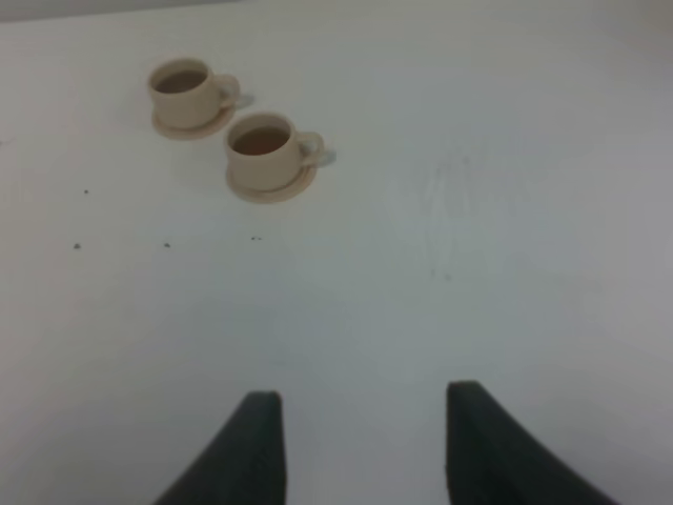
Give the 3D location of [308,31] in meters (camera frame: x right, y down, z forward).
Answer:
(-0.032, -0.232, 0.671)

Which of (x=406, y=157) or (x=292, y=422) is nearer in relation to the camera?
(x=292, y=422)

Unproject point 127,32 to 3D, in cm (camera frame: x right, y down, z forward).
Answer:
(-22.9, -24.0, 70.1)

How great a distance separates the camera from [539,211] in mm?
475

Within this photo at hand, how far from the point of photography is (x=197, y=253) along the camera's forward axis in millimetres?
479

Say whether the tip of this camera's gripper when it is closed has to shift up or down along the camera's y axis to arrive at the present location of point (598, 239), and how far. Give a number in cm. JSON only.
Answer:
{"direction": "up", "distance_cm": 4.0}

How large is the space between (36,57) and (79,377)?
1.386 ft

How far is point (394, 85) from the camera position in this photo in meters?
0.594

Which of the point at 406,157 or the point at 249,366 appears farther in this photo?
the point at 406,157

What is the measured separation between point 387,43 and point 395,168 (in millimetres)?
185

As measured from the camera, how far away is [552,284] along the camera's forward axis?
431 millimetres

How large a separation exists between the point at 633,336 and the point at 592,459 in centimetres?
8.9

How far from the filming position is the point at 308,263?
0.462 m

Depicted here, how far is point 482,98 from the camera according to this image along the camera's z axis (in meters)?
0.570

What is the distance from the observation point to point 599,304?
41.7 centimetres

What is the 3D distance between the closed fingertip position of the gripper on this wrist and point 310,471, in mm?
258

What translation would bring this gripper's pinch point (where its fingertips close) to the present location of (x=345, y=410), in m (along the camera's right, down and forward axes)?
(0.001, 0.064, 0.263)

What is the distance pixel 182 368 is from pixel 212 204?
15.1cm

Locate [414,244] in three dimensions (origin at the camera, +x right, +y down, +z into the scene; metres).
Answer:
(0.055, -0.006, 0.465)

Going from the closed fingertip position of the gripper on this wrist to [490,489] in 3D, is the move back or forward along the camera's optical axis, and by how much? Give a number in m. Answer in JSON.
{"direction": "back", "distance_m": 0.030}

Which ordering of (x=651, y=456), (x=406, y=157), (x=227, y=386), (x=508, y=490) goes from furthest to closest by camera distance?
(x=406, y=157)
(x=227, y=386)
(x=651, y=456)
(x=508, y=490)

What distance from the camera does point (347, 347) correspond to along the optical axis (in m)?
0.412

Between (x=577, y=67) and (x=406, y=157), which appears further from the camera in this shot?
(x=577, y=67)

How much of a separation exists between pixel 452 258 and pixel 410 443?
14.2 centimetres

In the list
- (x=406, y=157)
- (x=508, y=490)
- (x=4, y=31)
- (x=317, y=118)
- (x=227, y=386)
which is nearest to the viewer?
(x=508, y=490)

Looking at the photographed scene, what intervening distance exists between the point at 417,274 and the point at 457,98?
20.5cm

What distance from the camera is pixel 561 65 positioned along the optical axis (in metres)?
0.590
